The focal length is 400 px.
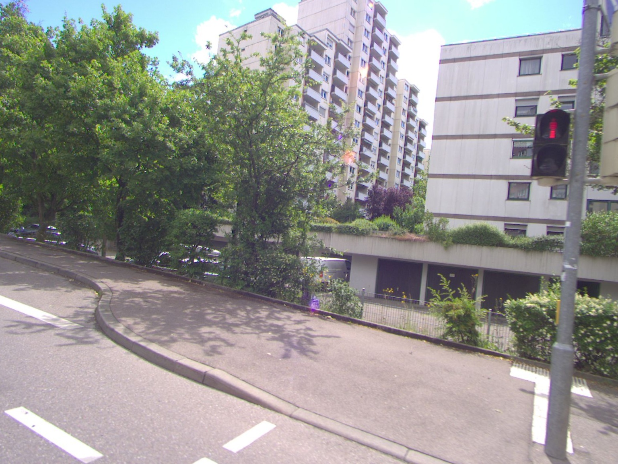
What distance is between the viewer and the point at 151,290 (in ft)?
25.9

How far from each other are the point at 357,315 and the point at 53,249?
33.8 feet

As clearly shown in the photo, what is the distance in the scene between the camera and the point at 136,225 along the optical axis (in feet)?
36.9

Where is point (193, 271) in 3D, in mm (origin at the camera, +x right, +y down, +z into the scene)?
(-2867, 944, 9922)

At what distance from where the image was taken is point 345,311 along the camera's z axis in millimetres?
8123

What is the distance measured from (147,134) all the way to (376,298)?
50.6 ft

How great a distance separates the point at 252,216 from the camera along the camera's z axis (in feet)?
30.2

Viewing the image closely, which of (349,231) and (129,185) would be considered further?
(349,231)

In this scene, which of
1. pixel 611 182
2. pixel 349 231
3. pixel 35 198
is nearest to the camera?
pixel 611 182

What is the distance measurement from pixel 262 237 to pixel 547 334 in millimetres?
6473

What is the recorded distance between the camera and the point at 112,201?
12.7 meters

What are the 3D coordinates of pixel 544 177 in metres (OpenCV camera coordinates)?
(1.99, -0.45, 3.34)

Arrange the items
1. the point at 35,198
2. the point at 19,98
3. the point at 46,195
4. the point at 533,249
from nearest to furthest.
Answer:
the point at 19,98
the point at 46,195
the point at 35,198
the point at 533,249

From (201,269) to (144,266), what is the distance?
2265 millimetres

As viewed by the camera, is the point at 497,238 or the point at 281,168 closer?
the point at 281,168

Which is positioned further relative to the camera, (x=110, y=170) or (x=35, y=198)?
(x=35, y=198)

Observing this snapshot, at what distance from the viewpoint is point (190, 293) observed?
26.5 feet

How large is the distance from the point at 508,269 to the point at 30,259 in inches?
723

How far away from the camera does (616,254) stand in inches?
665

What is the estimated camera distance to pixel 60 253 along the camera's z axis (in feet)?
39.1

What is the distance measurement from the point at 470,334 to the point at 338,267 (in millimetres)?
17167

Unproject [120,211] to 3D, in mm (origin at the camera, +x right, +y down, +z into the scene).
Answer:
(-5756, -606, 12258)

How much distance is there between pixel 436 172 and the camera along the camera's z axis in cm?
2890
